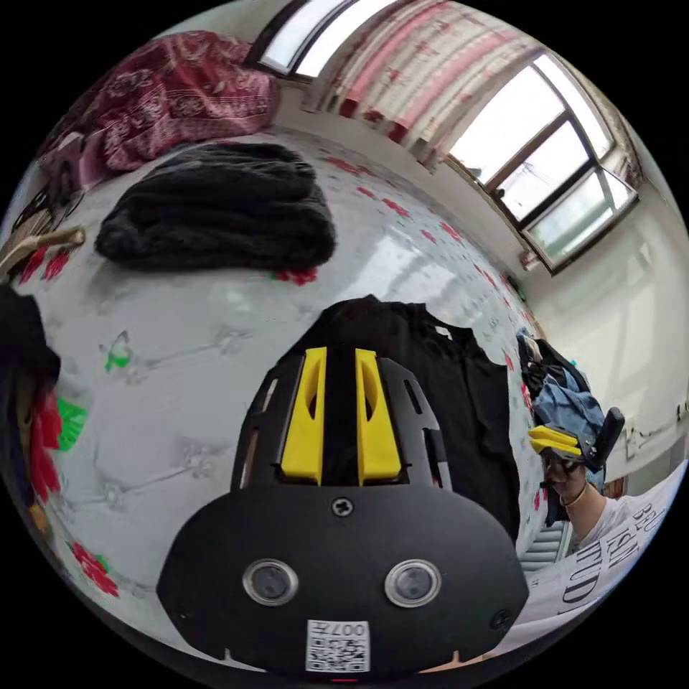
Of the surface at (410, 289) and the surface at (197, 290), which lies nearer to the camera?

the surface at (197, 290)

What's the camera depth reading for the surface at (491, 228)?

around 171.4 cm

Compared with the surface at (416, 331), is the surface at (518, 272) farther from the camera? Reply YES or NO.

YES

